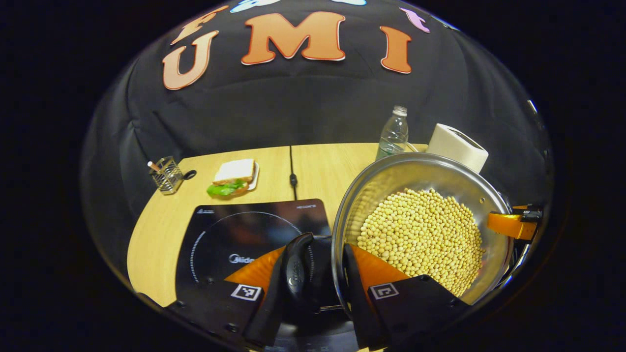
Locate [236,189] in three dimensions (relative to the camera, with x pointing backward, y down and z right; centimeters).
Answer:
(-31.6, 3.3, -16.9)

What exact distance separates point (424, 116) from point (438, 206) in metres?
0.52

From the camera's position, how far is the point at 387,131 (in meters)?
0.30

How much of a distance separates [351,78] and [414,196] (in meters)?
0.43

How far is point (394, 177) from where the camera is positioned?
19.8 centimetres

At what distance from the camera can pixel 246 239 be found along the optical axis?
0.689 feet

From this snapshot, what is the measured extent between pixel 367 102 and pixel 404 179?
38.5 centimetres

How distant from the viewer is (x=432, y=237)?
0.507 feet

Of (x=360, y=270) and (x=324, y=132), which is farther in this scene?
(x=324, y=132)

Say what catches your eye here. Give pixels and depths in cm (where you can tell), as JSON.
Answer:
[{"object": "black handle", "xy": [297, 272], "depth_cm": 8.9}, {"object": "pot", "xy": [421, 215], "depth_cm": 18.5}, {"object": "cooktop", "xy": [254, 235], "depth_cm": 21.9}, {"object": "sandwich", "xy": [234, 177], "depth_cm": 32.3}, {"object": "wire holder", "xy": [166, 173]}]

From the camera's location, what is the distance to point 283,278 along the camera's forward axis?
0.08m

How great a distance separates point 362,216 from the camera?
0.19m

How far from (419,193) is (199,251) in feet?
1.25

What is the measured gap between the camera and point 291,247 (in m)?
0.12

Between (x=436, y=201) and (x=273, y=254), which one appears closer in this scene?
(x=273, y=254)

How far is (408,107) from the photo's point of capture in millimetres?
459

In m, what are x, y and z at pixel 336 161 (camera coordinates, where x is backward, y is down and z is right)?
(-0.465, -0.050, 0.070)

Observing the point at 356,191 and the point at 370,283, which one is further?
the point at 356,191
